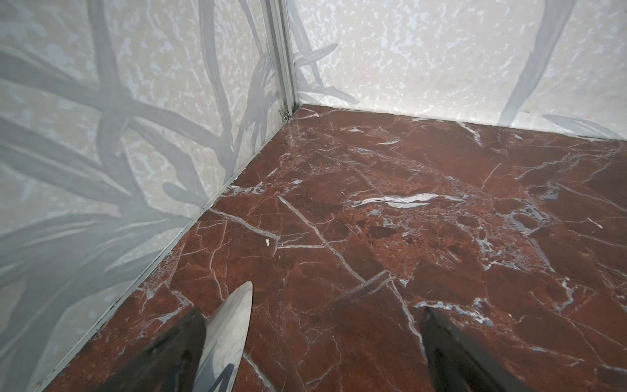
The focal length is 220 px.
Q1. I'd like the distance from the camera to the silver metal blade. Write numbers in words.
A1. one hundred seventy-nine millimetres

